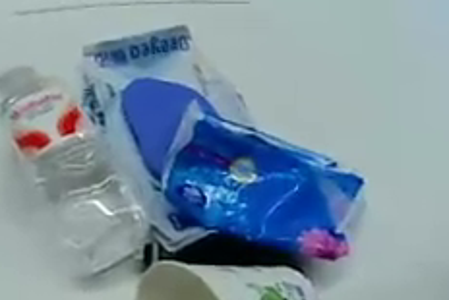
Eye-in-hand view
- which is nearer, the blue tissue pack seen at (x=237, y=180) or the bottle
Answer in a sentence.
- The bottle sits closer.
- How long is the blue tissue pack seen at (x=237, y=180) from one end to the other? (Unit: centimeters) No need to be exact. Answer in a sentence.
- That's around 13cm.
